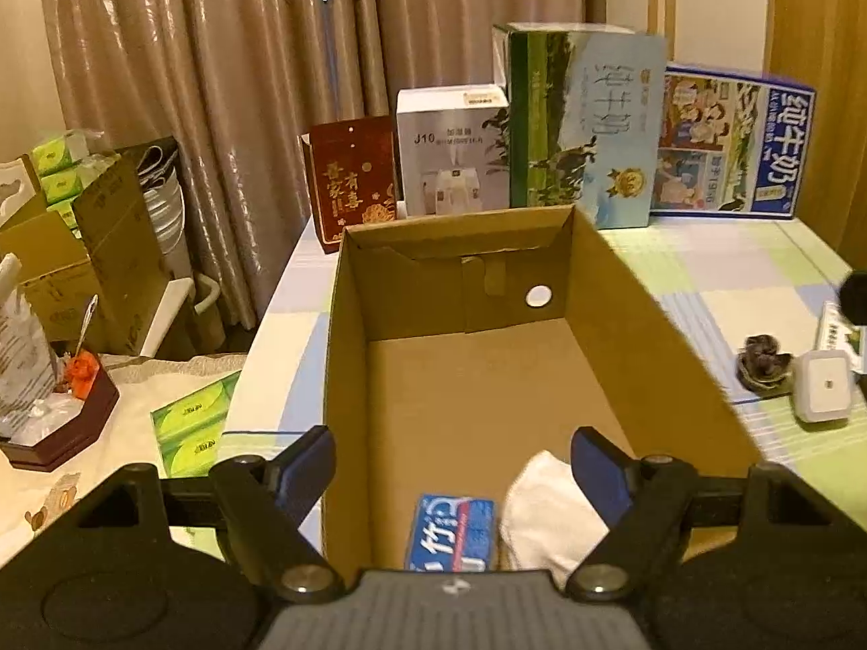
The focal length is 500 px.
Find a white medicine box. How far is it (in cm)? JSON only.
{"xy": [451, 131], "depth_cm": 56.9}
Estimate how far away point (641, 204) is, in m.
0.650
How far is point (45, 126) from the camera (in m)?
1.263
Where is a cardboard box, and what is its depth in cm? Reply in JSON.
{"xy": [451, 379], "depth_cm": 45.0}
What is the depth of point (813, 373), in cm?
36.3
